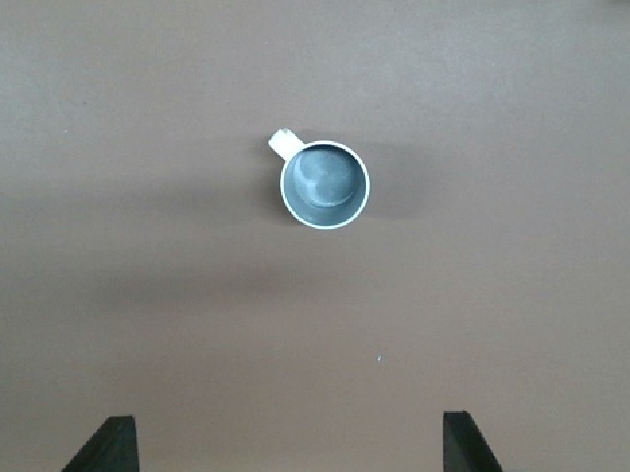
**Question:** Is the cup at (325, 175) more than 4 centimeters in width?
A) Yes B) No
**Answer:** A

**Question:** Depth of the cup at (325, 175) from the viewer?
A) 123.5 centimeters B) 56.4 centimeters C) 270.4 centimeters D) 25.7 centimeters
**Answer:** B

